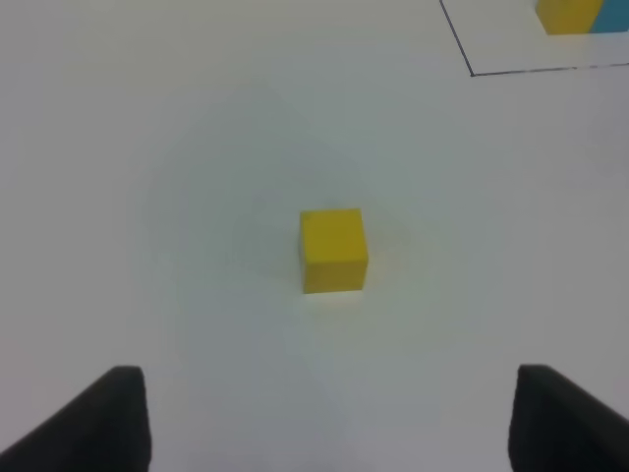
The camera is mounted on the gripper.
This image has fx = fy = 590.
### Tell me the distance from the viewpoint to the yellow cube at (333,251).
Maybe 36.2 cm.

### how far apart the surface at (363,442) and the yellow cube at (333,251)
11.1 cm

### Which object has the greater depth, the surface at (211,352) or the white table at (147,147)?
That's the white table at (147,147).

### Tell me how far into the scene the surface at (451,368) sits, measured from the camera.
35.9 cm from the camera.

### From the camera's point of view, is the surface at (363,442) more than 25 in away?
no

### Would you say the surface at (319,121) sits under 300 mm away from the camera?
no

